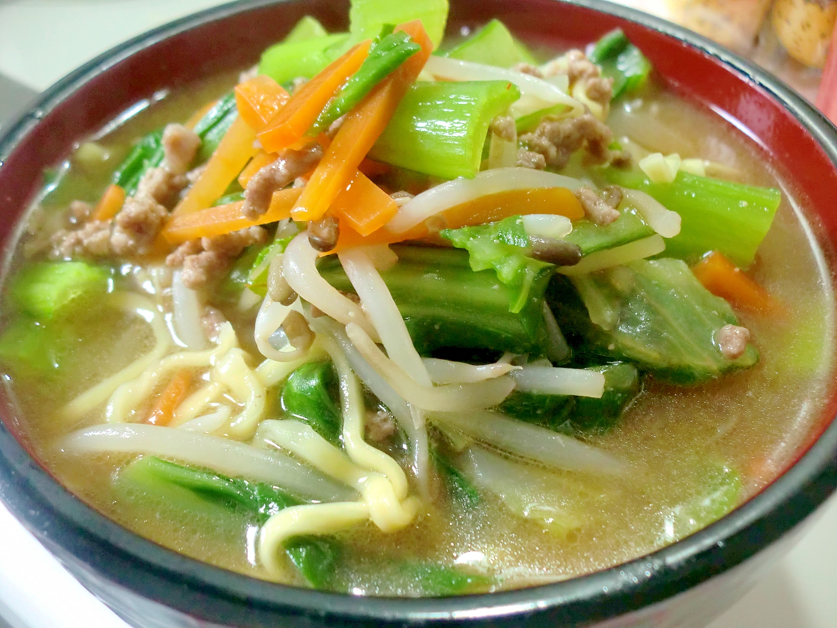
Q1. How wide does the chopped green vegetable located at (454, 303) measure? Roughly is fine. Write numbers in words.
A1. eighteen millimetres

